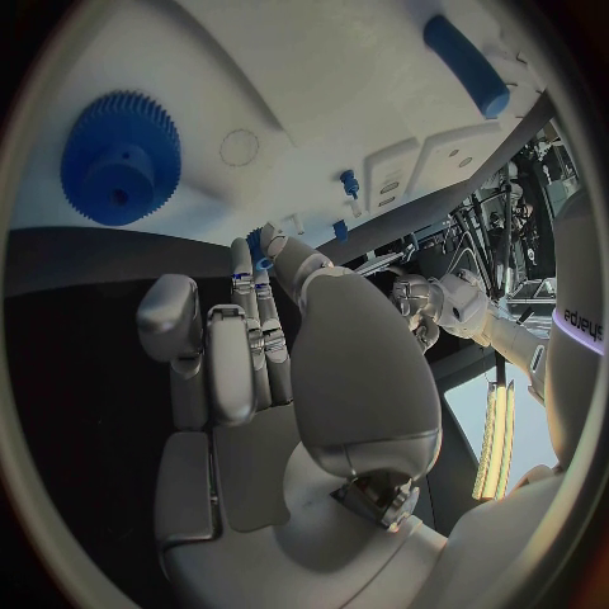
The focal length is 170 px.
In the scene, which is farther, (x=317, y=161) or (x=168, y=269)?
(x=168, y=269)

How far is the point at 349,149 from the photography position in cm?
10.9

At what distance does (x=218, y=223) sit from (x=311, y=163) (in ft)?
0.288

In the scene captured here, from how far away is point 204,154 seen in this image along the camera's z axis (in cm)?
7.2

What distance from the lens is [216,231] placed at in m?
0.143

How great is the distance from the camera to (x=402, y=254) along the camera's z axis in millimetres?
1331

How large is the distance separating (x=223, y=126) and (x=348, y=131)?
0.080 meters

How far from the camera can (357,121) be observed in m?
0.084

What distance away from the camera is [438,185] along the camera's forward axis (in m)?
0.201

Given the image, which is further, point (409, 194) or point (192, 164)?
point (409, 194)

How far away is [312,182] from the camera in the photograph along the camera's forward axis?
135mm

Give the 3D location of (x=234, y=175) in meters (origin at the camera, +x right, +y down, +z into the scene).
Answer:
(-0.043, -0.068, 0.097)

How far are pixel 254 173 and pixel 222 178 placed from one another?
22 millimetres

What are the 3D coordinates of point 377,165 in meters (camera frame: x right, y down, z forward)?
(0.070, -0.100, 0.127)

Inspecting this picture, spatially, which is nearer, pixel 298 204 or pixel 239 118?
pixel 239 118

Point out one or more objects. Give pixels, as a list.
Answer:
- blue gear (122,159)

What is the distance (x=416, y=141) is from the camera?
4.19 inches

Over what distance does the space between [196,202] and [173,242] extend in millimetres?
62
